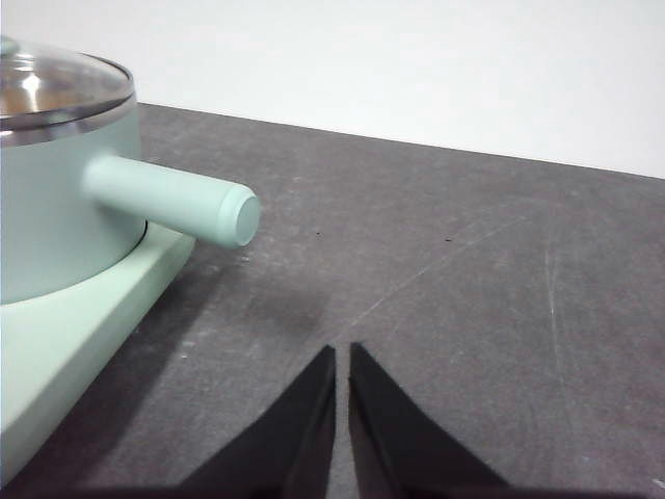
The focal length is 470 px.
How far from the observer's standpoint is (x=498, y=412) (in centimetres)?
28.2

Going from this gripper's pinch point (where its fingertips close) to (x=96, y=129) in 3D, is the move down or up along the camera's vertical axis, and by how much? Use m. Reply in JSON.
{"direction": "up", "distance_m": 0.087}

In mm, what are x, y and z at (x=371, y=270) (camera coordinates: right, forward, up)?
(26, 398, -19)

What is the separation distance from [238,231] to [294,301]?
0.458 ft

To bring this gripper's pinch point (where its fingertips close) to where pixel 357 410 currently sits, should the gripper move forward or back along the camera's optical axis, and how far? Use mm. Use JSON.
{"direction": "back", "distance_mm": 25}

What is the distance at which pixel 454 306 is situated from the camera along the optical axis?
368mm

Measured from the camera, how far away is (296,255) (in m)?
0.406

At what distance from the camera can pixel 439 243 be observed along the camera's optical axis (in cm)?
45.1

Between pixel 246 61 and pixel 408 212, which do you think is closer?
pixel 408 212

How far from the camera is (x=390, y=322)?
0.342m

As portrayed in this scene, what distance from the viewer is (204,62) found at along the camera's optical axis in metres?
0.697

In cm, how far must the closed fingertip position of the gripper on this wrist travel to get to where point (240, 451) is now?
5.2

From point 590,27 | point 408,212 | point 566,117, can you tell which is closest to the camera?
point 408,212

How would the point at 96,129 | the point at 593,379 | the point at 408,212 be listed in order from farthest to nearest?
the point at 408,212, the point at 593,379, the point at 96,129

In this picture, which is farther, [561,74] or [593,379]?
[561,74]

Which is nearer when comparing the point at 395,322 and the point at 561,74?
the point at 395,322

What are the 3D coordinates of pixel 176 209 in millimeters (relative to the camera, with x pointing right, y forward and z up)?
(-78, 222, 18)

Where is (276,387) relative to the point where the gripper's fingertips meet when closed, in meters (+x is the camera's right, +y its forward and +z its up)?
(-0.039, 0.156, -0.053)

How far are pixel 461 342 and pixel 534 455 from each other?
90mm

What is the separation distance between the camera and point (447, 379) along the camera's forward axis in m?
0.299

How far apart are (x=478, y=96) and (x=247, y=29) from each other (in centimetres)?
34.2

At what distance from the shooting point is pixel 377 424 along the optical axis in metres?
0.082

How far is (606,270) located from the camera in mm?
443

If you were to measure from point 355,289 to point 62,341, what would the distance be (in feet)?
0.686

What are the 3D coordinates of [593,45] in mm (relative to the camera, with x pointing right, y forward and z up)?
(335, 623, 269)

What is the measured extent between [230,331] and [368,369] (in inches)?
8.98
